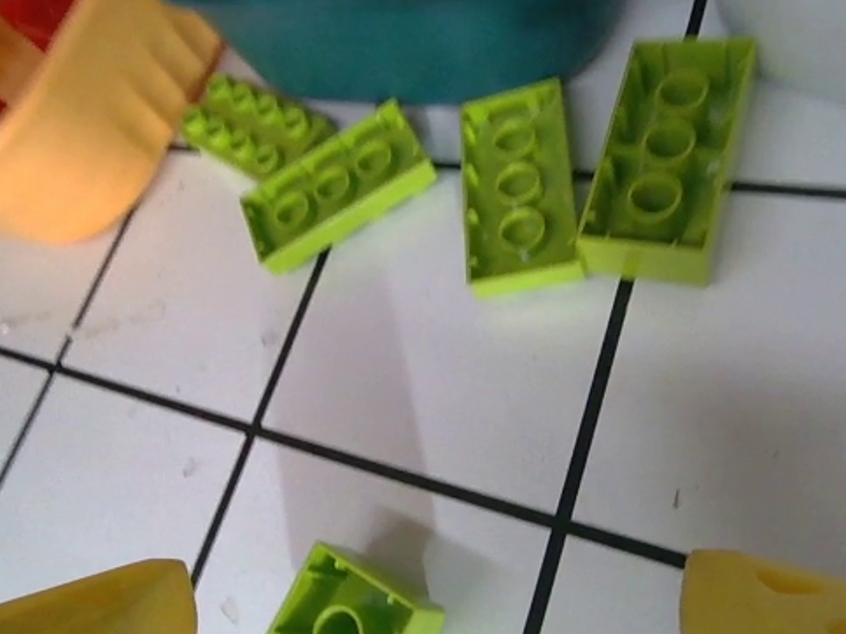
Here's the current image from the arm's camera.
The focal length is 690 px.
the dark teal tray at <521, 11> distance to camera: 0.18 metres
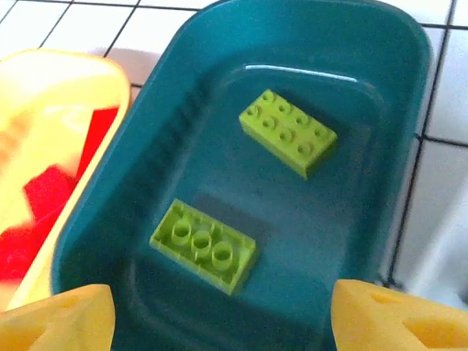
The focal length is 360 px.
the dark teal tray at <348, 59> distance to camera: 0.26 metres
